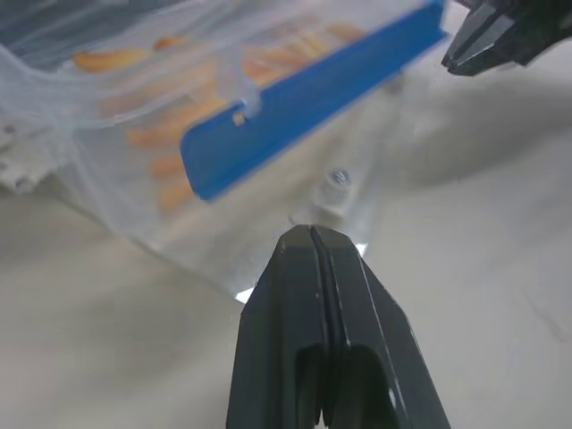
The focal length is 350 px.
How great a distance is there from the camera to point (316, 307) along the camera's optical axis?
2.43 inches

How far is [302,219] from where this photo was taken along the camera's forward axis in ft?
0.597

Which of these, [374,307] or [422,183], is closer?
[374,307]

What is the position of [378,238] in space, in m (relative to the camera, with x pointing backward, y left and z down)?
(-0.182, -0.048, 0.012)

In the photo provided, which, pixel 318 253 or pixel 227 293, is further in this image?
pixel 227 293

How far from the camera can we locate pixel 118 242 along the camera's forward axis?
164 mm

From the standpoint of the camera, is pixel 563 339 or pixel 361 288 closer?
pixel 361 288

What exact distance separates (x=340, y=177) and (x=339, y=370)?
14.9cm

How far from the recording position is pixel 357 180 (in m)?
0.202

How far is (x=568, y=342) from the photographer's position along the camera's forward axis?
0.159m

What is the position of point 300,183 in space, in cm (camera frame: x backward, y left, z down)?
(-19.7, -0.8, -1.8)

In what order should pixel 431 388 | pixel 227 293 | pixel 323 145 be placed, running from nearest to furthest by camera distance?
pixel 431 388 → pixel 227 293 → pixel 323 145

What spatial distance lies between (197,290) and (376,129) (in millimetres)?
151

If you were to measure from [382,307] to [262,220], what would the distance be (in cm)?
12.2

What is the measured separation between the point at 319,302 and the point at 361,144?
0.172 m

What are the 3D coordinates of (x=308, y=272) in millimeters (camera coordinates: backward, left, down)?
(-69, -4, 11)

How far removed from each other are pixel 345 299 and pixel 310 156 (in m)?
0.153

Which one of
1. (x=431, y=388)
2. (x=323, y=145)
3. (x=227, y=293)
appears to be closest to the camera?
(x=431, y=388)

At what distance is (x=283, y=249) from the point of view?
7.5cm

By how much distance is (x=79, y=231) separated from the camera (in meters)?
0.166

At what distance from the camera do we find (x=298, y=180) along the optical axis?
0.198 m

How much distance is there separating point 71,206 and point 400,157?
0.184m

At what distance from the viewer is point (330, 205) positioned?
18.8 cm
